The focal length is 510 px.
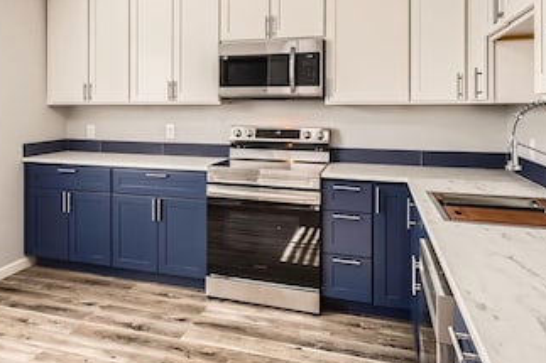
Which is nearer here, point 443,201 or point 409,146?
point 443,201

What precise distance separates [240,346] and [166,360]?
0.43 m

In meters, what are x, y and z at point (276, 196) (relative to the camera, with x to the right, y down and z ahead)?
(0.00, 0.09, 3.44)

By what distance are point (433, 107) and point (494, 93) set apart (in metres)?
0.80

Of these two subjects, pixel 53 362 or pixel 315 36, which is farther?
pixel 315 36

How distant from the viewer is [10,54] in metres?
3.56

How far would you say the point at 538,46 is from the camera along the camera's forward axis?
178cm

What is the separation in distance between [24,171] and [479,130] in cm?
337

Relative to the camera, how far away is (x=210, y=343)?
2988mm

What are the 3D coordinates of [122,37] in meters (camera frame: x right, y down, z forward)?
(-1.20, -1.15, 3.85)

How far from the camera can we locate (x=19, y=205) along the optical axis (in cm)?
384

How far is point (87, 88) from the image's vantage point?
3.97 metres

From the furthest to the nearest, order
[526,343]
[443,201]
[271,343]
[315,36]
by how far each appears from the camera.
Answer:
[315,36], [271,343], [443,201], [526,343]

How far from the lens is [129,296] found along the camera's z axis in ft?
11.8

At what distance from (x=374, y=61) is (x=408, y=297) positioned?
151 cm

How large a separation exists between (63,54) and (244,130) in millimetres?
1669

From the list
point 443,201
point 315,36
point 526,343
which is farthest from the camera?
point 315,36

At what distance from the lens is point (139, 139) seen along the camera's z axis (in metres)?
4.23

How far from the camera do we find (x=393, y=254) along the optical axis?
3382 millimetres

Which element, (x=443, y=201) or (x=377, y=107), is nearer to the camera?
(x=443, y=201)

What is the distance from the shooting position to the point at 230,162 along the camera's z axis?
3.86 metres

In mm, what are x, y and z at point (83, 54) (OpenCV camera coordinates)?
(-1567, -1045, 3944)

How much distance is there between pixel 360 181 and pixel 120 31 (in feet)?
7.08
